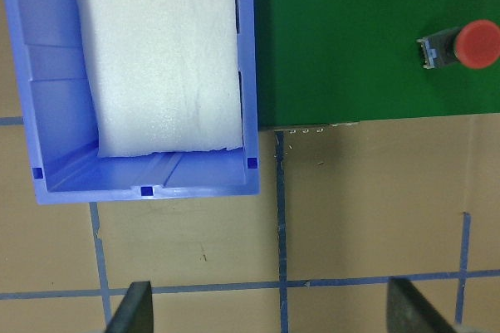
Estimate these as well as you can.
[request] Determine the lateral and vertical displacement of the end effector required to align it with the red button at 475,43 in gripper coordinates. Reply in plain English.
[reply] It's 7.5 inches to the right and 5.1 inches up in the gripper's frame.
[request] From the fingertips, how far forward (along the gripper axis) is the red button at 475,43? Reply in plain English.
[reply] Roughly 7.4 inches.
